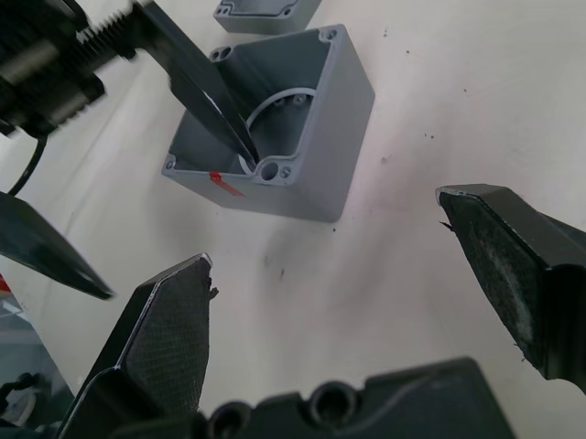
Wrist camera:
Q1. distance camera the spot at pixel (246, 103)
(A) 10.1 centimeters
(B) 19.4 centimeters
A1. B

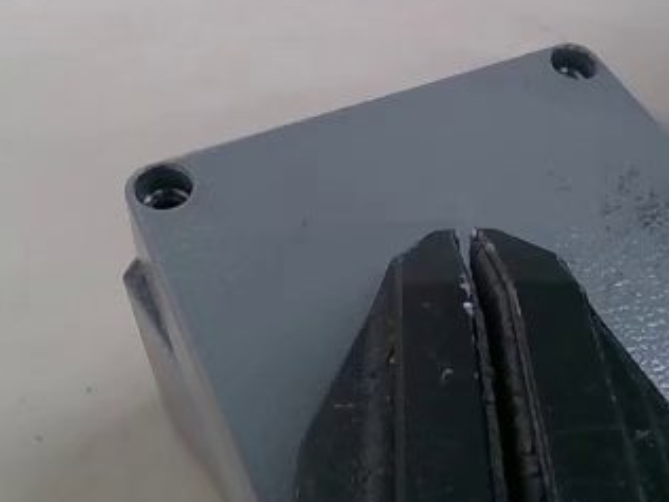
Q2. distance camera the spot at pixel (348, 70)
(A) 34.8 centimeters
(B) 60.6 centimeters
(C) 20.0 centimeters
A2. C

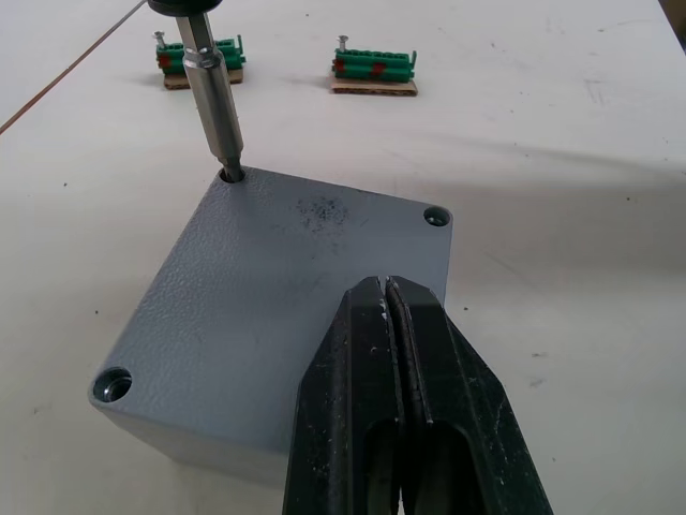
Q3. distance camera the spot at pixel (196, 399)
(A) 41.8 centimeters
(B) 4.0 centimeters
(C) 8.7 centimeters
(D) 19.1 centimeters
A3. C

